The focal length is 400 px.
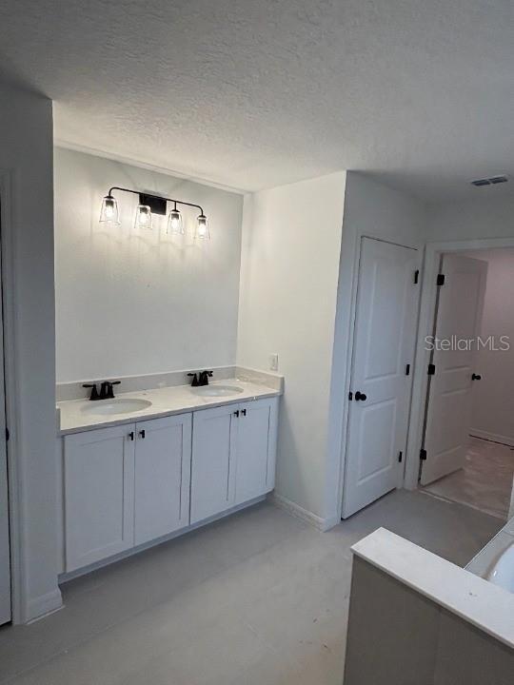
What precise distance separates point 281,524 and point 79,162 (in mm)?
2701

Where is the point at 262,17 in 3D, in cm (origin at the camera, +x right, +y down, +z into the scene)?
(2, -95, 118)

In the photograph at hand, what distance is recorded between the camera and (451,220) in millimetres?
3143

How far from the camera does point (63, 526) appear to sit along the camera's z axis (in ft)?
6.75

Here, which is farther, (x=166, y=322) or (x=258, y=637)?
(x=166, y=322)

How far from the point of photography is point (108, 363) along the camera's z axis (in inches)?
104

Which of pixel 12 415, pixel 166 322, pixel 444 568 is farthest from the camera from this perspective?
pixel 166 322

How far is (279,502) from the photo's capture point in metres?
3.09

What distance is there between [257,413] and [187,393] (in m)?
0.51

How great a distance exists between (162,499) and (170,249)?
1.67 meters

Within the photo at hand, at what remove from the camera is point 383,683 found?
1.21m

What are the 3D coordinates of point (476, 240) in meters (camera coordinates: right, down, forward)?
(1.64, -0.77, 3.02)

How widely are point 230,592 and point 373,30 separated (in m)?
2.52

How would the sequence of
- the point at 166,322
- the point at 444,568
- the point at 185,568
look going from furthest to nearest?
1. the point at 166,322
2. the point at 185,568
3. the point at 444,568

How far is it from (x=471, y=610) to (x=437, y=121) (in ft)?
6.08

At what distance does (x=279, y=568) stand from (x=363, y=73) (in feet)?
8.18

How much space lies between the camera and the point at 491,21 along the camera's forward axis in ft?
3.76

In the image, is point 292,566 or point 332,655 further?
point 292,566

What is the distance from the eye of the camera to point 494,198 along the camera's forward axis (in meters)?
2.92

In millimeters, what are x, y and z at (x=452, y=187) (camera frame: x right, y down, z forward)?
(1348, -1066, 2783)

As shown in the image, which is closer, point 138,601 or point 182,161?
point 138,601

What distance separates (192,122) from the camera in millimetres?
1938

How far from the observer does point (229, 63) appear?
1420mm
